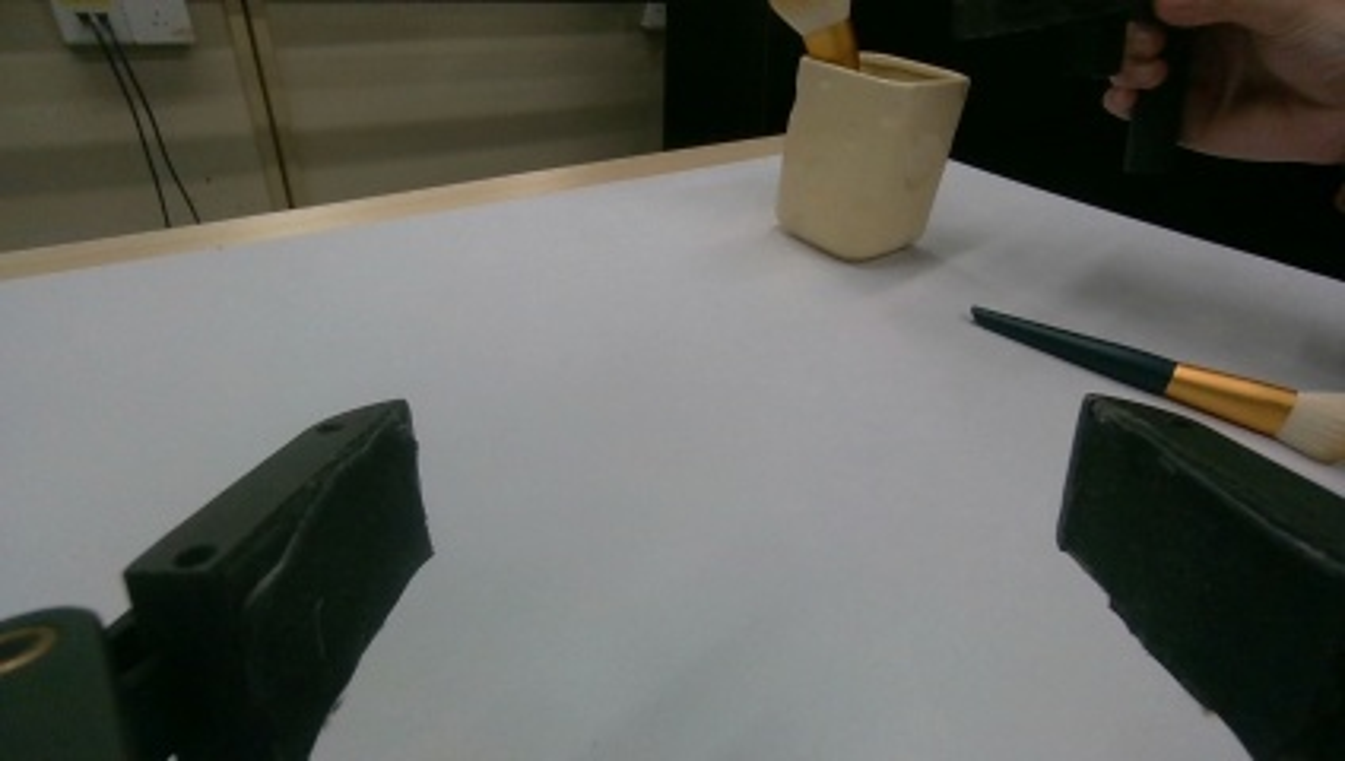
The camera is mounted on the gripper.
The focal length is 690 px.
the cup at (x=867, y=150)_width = 10 cm
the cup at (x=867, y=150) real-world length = 14 cm
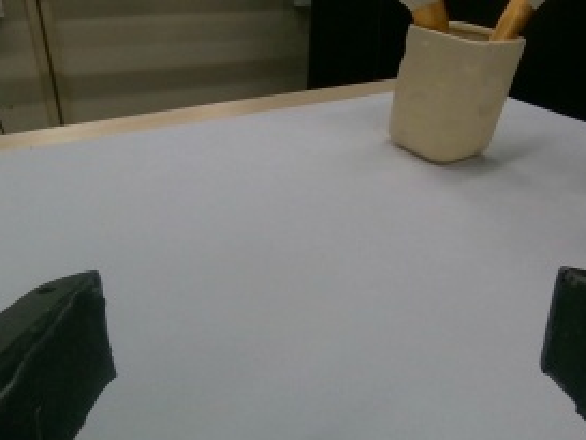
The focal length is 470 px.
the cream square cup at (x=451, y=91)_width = 10 cm
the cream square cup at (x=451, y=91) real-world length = 14 cm
